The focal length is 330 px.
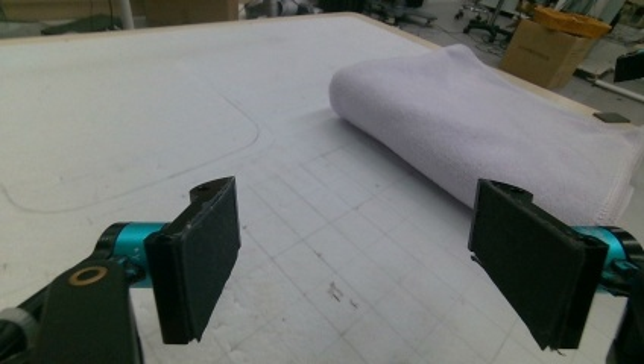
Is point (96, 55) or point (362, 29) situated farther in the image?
point (362, 29)

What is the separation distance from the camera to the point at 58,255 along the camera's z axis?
142 millimetres

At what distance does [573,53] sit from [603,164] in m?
2.64

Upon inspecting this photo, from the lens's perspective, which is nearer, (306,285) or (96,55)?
(306,285)

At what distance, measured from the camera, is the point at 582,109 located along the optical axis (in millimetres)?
424

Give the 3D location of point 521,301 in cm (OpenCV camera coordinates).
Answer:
(4.8, 2.9, 7.9)

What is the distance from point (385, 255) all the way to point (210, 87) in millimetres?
204

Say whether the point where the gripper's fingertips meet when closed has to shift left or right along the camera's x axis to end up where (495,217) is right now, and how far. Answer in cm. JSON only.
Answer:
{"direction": "right", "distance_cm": 3.8}

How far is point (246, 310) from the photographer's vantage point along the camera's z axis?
5.38 inches

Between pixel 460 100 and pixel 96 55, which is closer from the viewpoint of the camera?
pixel 460 100

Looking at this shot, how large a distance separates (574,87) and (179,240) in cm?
314.8

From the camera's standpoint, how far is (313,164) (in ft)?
0.71

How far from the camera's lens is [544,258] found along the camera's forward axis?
2.84 inches

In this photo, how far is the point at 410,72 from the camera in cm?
25.6

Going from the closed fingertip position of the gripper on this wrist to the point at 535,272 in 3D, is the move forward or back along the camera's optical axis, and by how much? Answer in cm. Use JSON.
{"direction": "back", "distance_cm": 3.9}

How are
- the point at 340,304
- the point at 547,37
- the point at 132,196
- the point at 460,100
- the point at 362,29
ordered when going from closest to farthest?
the point at 340,304 < the point at 132,196 < the point at 460,100 < the point at 362,29 < the point at 547,37

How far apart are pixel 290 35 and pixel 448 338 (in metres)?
0.38

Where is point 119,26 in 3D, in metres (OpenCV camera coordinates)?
(-1.136, -0.870, 1.827)

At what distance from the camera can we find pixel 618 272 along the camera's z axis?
6.8cm

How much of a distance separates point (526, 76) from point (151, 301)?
2873 mm

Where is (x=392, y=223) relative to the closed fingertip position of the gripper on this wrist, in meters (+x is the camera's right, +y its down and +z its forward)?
(0.030, 0.016, 0.074)

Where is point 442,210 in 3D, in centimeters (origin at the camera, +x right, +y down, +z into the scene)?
(7.4, 1.7, 20.4)

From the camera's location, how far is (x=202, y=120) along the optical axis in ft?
0.78

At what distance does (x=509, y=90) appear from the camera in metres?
0.29

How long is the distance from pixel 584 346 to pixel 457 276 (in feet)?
0.19

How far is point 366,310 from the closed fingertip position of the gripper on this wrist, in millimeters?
59

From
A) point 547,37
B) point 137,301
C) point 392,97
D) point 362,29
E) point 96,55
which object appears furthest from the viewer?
point 547,37
